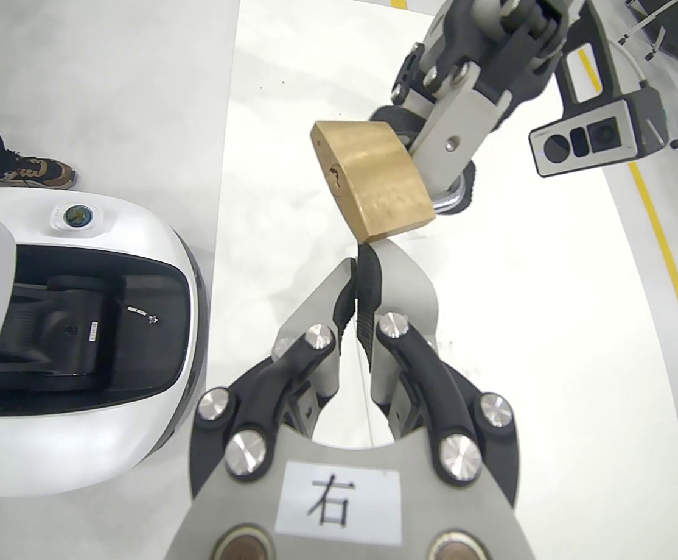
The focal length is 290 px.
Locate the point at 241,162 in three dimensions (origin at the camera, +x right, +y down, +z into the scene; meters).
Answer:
(-0.113, -0.139, 0.333)

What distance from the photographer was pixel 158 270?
2.261 ft

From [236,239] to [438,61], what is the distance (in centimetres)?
25.7

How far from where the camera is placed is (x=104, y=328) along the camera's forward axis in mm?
662

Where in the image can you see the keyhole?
(335, 175)

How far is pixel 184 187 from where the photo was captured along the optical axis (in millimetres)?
1025

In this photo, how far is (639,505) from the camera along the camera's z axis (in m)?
0.313

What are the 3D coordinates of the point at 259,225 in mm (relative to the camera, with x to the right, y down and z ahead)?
(-86, -60, 319)

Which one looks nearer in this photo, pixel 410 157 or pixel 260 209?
pixel 410 157

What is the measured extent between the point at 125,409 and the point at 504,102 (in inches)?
28.92

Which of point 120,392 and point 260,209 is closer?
point 260,209

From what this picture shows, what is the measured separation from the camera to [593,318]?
361mm

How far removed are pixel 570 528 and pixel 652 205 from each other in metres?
2.203

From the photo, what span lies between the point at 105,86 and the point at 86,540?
153.8 centimetres

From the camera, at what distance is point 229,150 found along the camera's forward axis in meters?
0.333

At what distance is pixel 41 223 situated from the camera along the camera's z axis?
53.1 cm

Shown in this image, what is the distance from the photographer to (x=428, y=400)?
0.234 ft

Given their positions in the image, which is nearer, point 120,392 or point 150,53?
point 120,392

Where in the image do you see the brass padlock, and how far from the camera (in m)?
(374,181), 0.104 m
